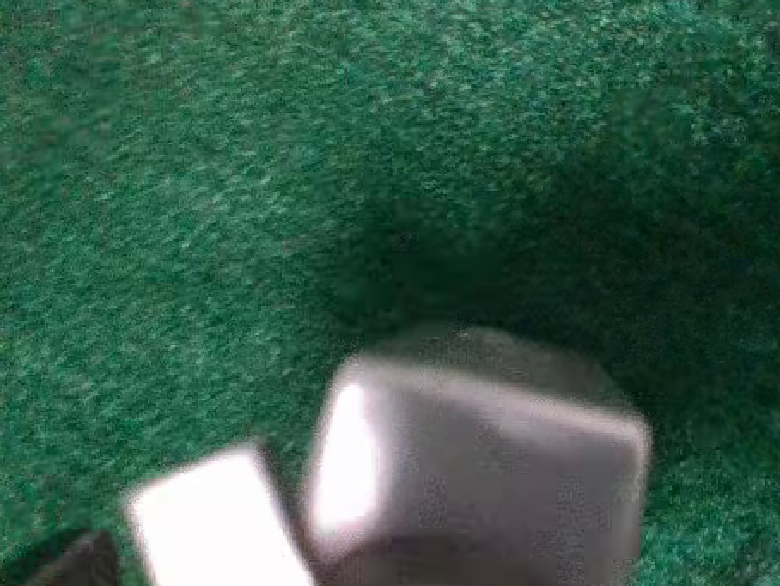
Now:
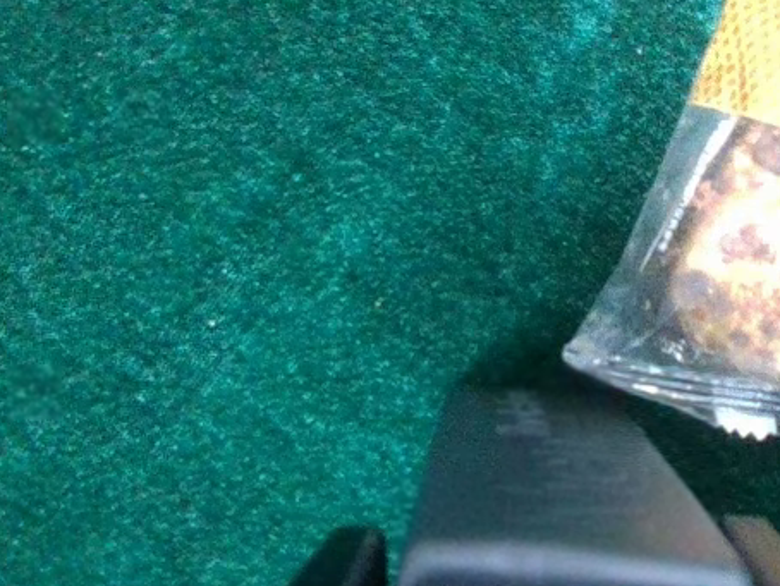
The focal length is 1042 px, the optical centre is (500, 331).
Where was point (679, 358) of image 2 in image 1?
out of view
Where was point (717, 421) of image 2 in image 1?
out of view
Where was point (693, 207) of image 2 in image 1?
out of view
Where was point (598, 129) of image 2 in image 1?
out of view
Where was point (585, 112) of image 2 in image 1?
out of view
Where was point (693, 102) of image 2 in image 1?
out of view
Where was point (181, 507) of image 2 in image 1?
out of view
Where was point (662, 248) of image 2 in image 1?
out of view
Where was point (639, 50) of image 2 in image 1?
out of view
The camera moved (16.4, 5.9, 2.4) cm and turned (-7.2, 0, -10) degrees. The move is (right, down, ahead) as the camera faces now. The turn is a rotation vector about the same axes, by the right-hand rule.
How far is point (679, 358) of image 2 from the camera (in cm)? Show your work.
In image 1: out of view, so can't triangulate
Estimated depth ≈ 17.0 cm
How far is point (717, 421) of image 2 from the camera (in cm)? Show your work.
In image 1: out of view, so can't triangulate
Estimated depth ≈ 17.2 cm
